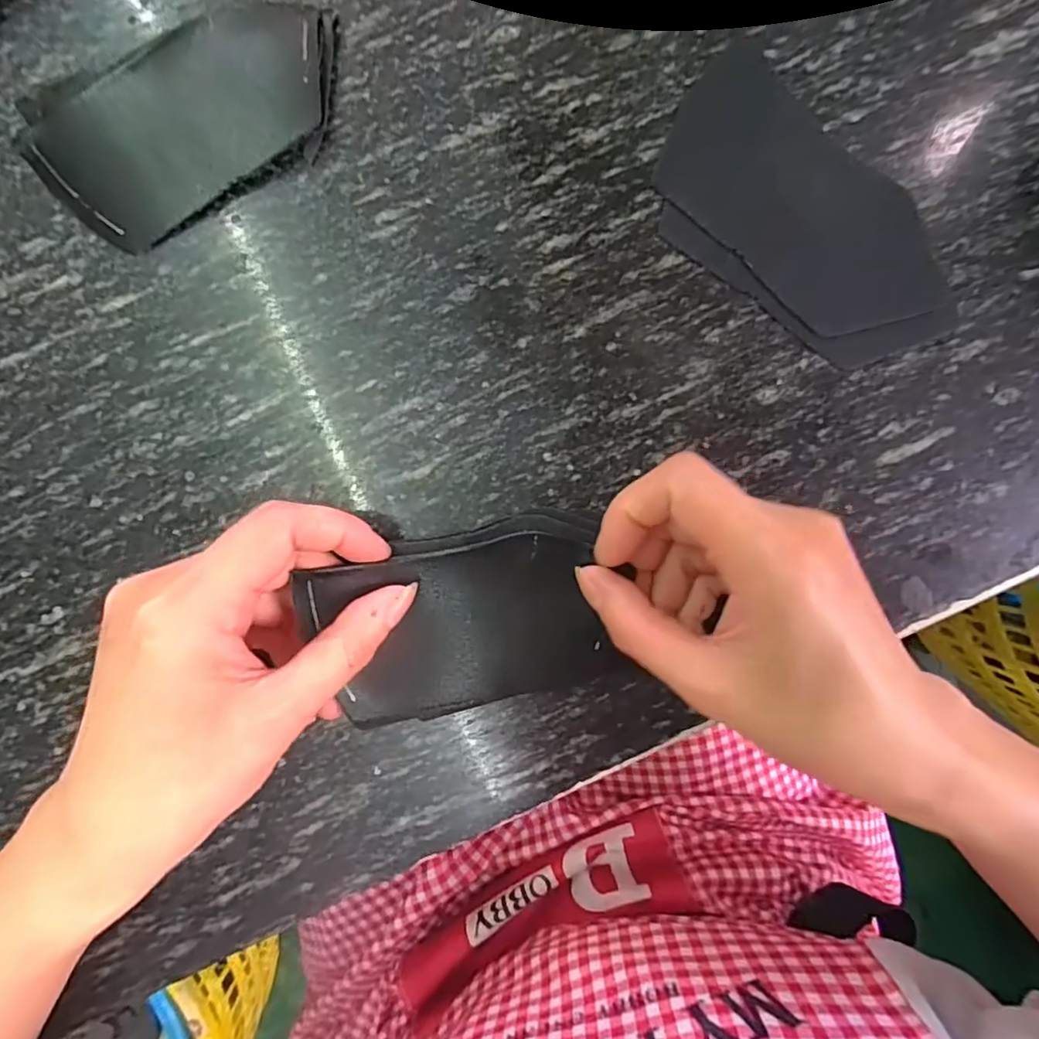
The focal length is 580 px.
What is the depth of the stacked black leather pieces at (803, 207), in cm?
22.9
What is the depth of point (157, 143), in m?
0.222
